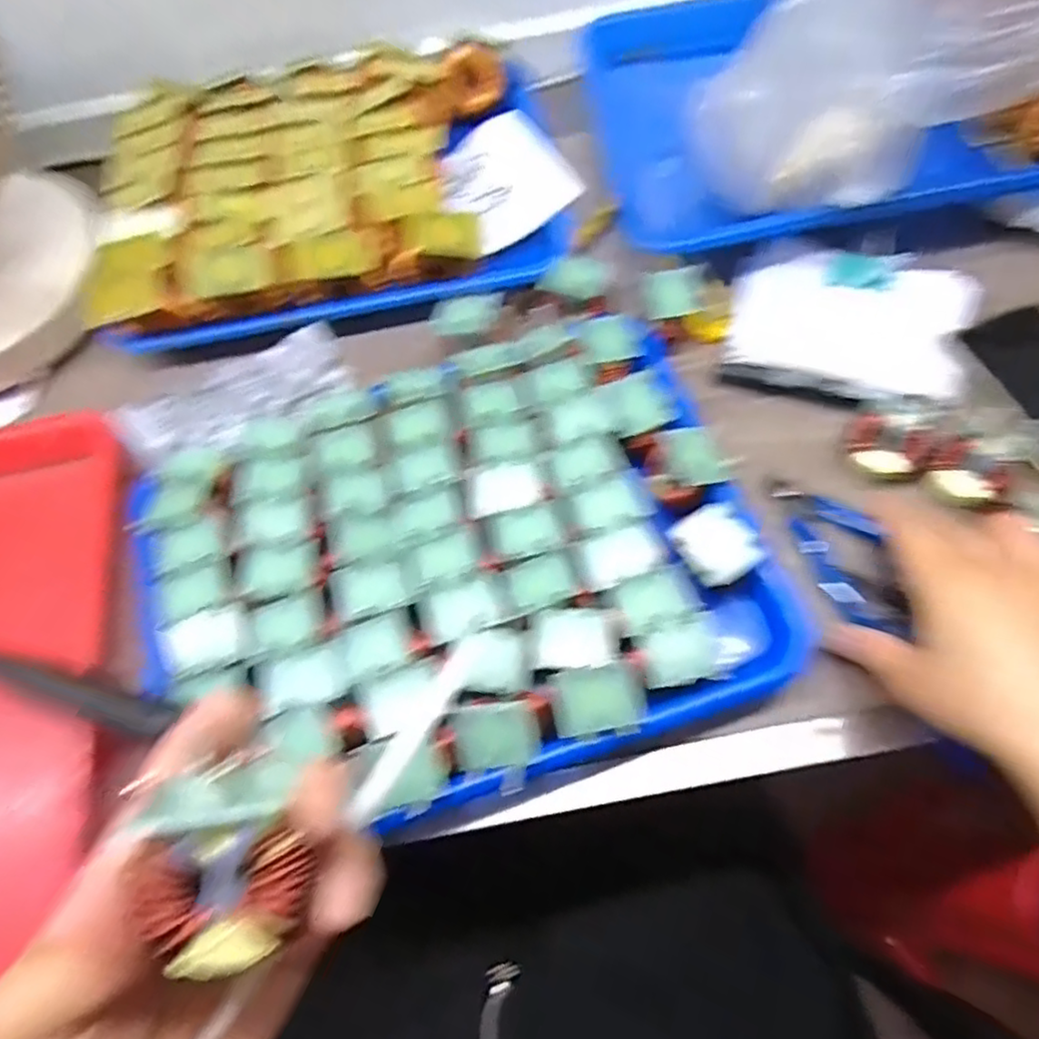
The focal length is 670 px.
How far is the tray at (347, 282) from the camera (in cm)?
49.5
